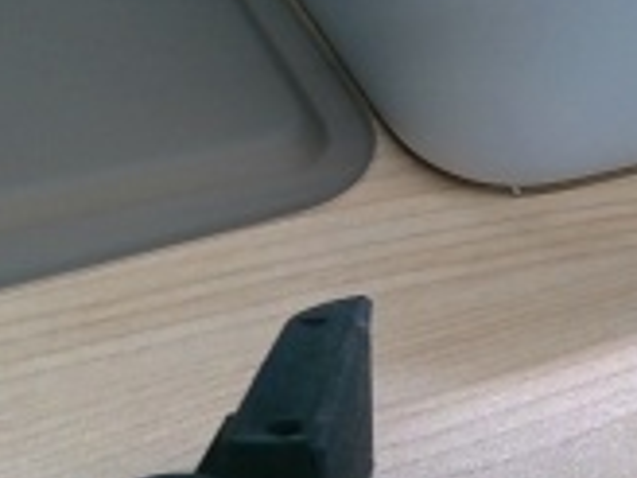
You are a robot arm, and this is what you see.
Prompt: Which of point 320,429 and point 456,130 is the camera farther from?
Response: Point 456,130.

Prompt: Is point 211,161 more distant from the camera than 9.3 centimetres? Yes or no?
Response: Yes.

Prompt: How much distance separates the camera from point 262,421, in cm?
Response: Approximately 8 centimetres.

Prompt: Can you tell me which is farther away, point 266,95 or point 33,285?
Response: Point 266,95.

